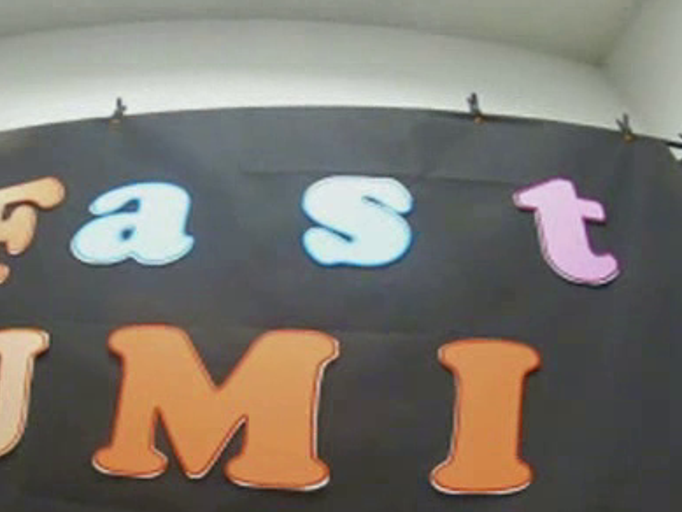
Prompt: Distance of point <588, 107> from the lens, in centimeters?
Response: 224 cm.

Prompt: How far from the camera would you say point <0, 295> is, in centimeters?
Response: 102 cm.

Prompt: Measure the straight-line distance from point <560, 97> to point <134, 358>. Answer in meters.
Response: 2.10 m.

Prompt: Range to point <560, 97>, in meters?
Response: 2.24 m.

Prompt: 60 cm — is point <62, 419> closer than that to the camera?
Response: No.

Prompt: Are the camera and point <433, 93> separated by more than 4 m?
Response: No.

